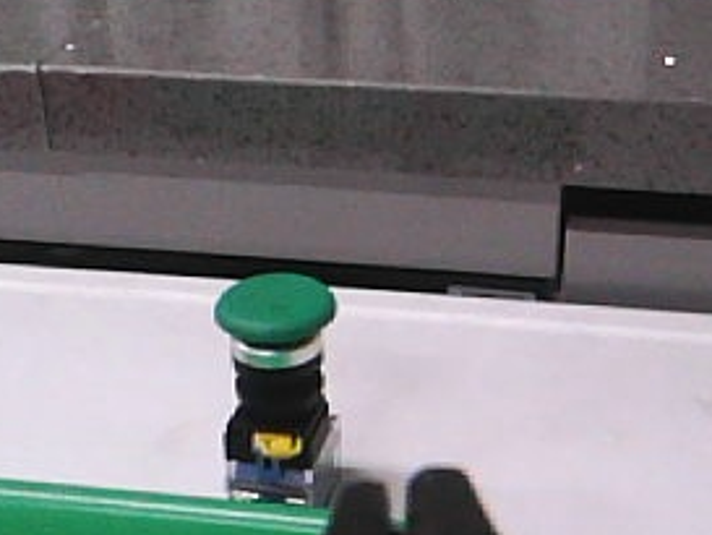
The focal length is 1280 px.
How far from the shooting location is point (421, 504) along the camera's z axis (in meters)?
0.106

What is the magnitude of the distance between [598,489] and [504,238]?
0.489 feet

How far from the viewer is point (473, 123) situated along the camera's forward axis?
1.702 feet

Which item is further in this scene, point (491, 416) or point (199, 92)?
point (199, 92)

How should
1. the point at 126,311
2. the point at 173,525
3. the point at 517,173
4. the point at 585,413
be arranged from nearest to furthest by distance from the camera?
the point at 173,525, the point at 585,413, the point at 517,173, the point at 126,311

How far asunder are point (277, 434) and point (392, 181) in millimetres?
176

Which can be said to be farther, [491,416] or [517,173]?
[517,173]

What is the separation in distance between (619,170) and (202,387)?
187 mm

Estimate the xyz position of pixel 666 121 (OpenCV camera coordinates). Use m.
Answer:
(0.122, -0.058, 0.501)

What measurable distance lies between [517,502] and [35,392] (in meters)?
0.195

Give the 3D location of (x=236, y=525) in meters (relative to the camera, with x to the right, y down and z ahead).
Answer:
(-0.036, 0.077, 0.387)

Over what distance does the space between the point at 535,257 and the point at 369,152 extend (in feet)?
0.292

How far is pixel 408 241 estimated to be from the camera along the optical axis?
56.9cm

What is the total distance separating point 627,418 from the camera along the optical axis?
1.564 feet

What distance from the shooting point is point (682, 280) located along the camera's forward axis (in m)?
0.548

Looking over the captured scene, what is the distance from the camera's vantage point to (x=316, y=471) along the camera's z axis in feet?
1.370

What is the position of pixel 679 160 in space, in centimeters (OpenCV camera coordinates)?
(12.9, -4.3, 50.8)

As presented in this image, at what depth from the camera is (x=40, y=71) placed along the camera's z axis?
54.9cm

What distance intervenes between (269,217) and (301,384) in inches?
7.16

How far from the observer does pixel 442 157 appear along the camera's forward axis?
52.9 centimetres

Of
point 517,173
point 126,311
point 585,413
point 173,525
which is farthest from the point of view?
point 126,311

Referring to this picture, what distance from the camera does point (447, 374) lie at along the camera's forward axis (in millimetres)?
508
